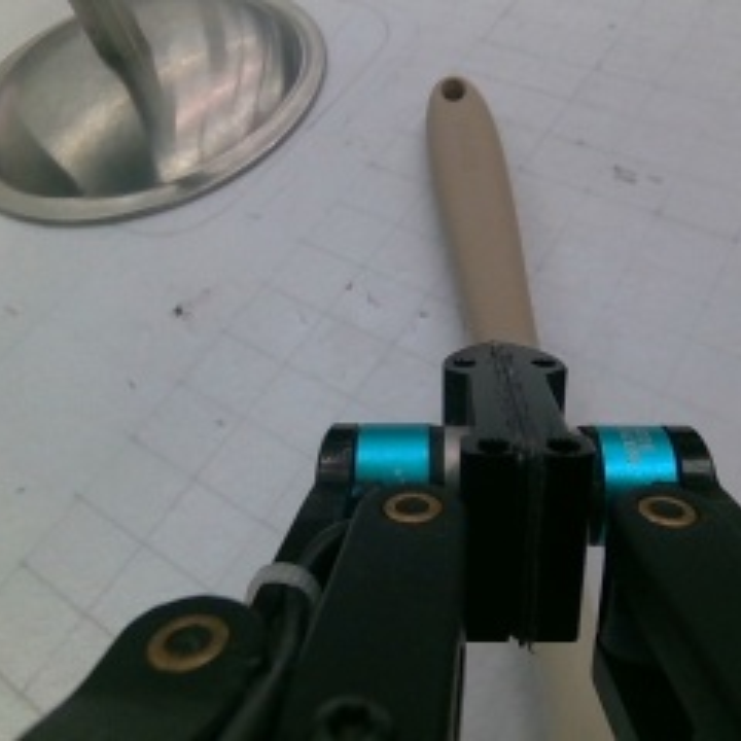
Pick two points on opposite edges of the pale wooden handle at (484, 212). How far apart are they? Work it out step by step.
Real size: about 2.1 cm
Opposite edges: (443, 220), (513, 207)
Size in the image = sqrt((513 - 443)^2 + (220 - 207)^2) = 71 px
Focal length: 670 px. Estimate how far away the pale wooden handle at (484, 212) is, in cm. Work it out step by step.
Distance = focal length * real size / size in the image = 670 * 2.1 / 71 = 19.8 cm
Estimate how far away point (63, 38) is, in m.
0.28
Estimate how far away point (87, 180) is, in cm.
23.6
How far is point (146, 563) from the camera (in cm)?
16.3
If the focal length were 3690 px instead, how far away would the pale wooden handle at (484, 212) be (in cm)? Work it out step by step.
Distance = focal length * real size / size in the image = 3690 * 2.1 / 71 = 109.1 cm
